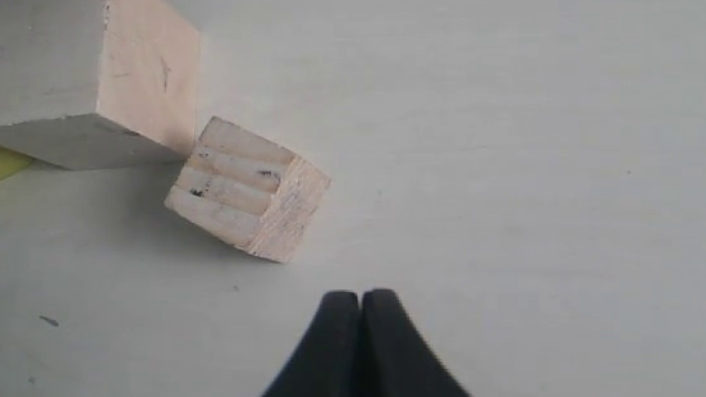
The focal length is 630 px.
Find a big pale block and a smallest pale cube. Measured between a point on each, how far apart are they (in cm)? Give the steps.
Big pale block: at (82, 83), depth: about 28.9 cm
Smallest pale cube: at (247, 190), depth: about 28.6 cm
Gap across the image: about 9.0 cm
Depth gap = 28.9 - 28.6 = 0.3 cm
Straight-line distance = sqrt(gap across the image^2 + depth gap^2) = sqrt(9.0^2 + 0.3^2) = 9.0 cm
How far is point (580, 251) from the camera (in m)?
0.28
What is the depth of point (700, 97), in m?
0.28
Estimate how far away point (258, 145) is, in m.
0.29
